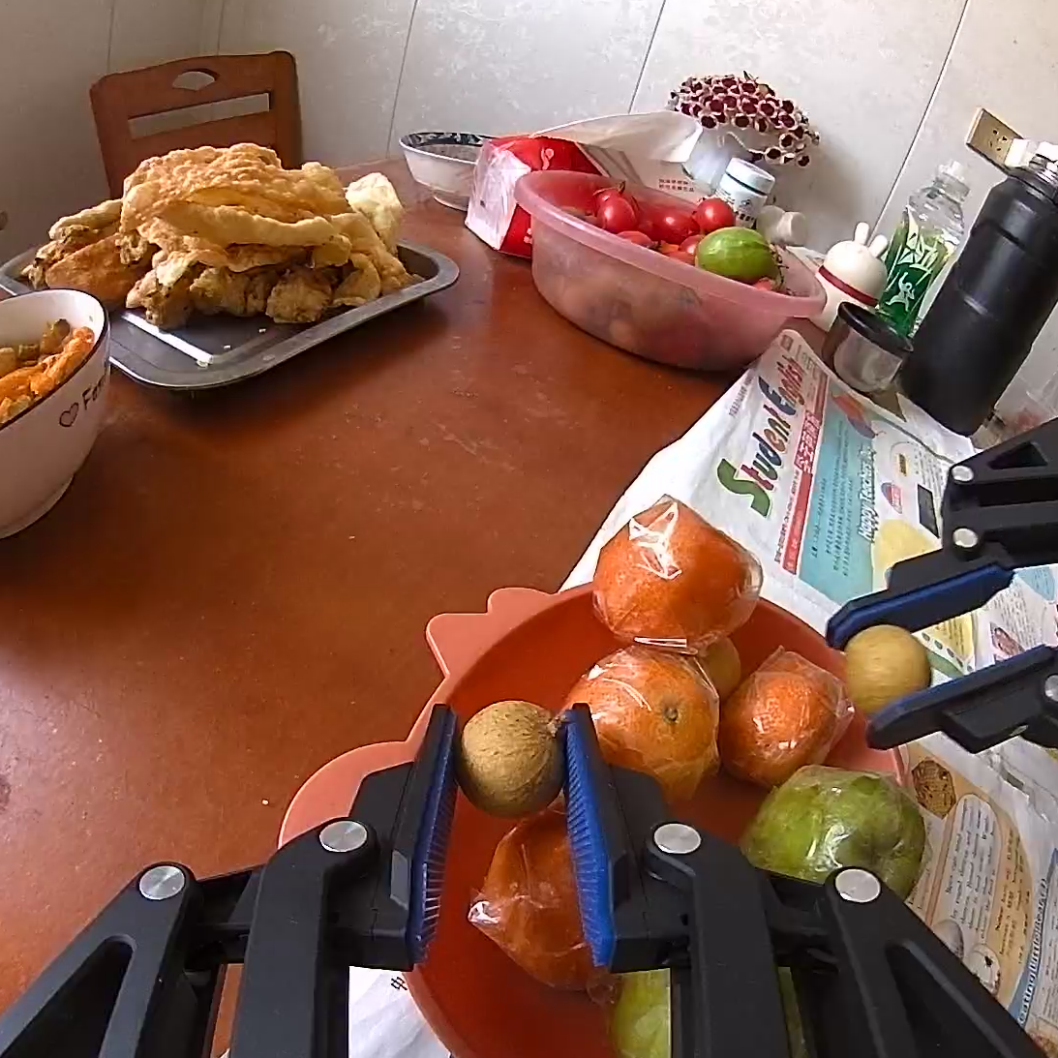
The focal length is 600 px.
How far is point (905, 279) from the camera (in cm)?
46.0
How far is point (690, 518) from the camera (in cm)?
13.8
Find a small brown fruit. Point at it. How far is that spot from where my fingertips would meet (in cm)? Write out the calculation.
Where the fingertips would meet: at (507, 739), depth ≈ 13.1 cm
Small brown fruit: at (509, 767), depth ≈ 10.5 cm
Forward = object depth - fingertip depth = 10.5 - 13.1 = -2.6 cm
Right of the fingertips ≈ 0.1 cm
Down from the fingertips ≈ -0.2 cm
Distance = √(forward² + right² + down²) = √((-2.6)² + 0.1² + (-0.2)²) = 2.6 cm
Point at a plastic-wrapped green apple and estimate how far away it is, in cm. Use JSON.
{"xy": [827, 819], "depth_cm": 10.6}
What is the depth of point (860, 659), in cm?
12.2
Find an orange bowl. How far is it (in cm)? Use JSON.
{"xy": [531, 1042], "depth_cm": 9.5}
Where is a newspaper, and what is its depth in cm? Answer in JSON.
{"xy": [827, 482], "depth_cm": 28.7}
